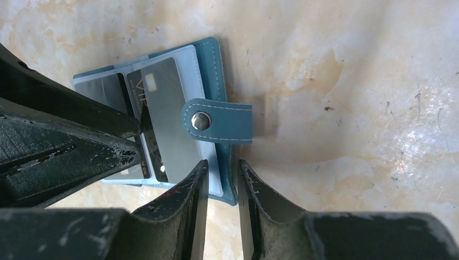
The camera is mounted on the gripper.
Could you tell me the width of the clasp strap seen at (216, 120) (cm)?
2.3 centimeters.
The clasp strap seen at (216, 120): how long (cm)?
4.0 centimeters.
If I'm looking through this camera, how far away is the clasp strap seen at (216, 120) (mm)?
127 millimeters.
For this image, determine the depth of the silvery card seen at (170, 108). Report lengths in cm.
15.5 centimeters.
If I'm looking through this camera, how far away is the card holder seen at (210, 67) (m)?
0.137 meters.
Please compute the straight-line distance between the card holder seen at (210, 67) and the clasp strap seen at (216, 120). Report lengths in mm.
33 millimeters.
